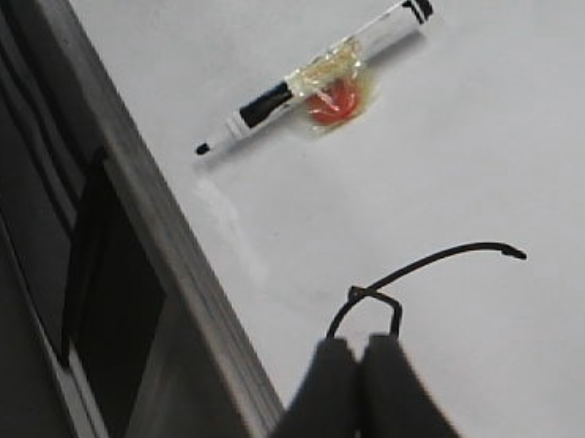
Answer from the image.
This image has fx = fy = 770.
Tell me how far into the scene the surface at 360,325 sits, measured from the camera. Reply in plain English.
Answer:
Seen from the camera, the surface at 360,325 lies at a depth of 35.6cm.
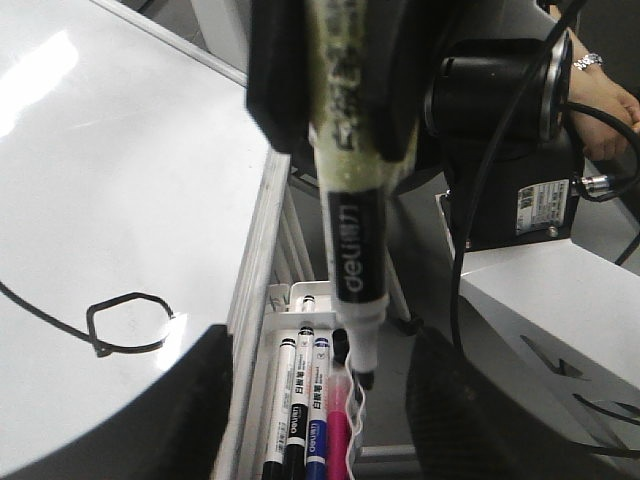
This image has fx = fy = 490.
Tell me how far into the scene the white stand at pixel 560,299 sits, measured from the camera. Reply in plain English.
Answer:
Seen from the camera, the white stand at pixel 560,299 lies at a depth of 38.9cm.
